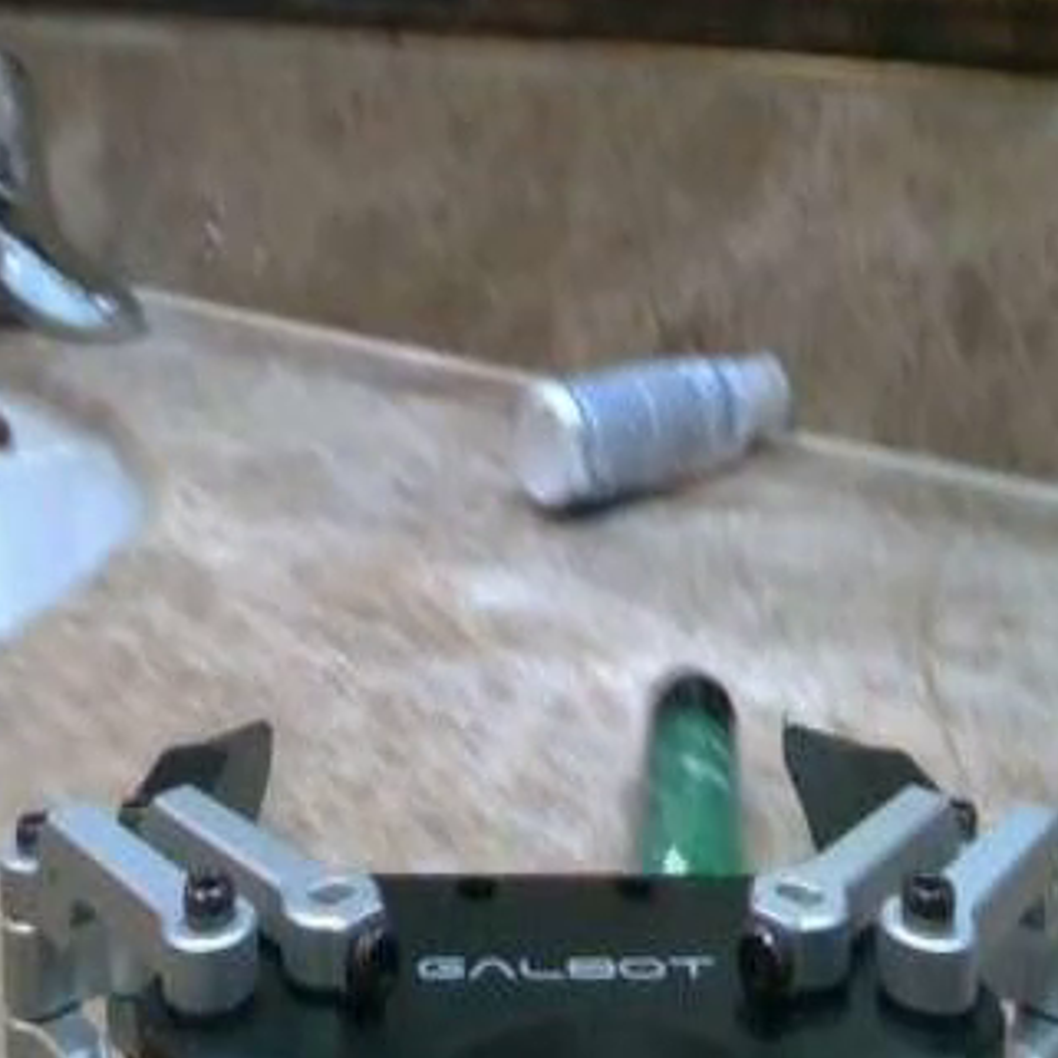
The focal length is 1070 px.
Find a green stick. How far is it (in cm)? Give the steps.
Pixel: (687, 772)
Endpoints: (644, 772), (739, 772)
Apparent size = 739 − 644 = 95 px
Real size ≈ 2.4 cm
Depth = focal length × real size / apparent size = 1070 × 2.4 / 95 = 27.0 cm
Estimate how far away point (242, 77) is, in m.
0.61
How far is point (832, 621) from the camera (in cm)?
36.6
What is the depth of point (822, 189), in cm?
48.3
